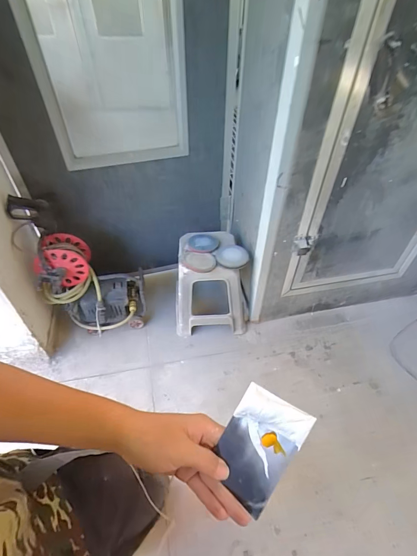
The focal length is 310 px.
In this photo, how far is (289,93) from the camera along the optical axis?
3.066ft

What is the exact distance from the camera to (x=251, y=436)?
32.6 cm

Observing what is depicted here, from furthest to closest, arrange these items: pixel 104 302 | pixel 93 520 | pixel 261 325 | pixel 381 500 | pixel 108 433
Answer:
pixel 261 325, pixel 104 302, pixel 381 500, pixel 93 520, pixel 108 433

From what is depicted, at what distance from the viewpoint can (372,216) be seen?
1.298m

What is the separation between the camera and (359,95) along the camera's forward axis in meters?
0.946

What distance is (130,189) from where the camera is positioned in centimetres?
142.3

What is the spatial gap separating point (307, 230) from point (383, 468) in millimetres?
982

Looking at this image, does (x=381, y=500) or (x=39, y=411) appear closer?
(x=39, y=411)

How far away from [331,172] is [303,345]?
34.20 inches

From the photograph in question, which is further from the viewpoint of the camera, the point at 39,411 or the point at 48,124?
the point at 48,124

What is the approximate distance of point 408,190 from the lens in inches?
48.90

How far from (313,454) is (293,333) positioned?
0.563 metres

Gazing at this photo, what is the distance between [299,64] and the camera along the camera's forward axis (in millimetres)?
853

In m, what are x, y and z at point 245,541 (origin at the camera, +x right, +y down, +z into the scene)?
(0.127, 0.906, 1.051)

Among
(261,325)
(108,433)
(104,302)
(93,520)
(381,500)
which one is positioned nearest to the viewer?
(108,433)

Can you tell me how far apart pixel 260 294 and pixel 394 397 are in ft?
2.498

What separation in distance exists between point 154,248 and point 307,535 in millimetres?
1374

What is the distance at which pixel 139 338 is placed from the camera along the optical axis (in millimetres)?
1562

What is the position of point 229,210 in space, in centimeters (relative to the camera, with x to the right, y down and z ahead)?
(11.1, -37.0, 166.2)

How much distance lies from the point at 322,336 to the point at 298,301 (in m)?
0.232

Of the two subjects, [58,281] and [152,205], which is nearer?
[58,281]

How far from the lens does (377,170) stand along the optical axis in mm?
1137

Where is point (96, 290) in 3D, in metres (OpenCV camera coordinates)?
(-0.532, 0.061, 1.458)
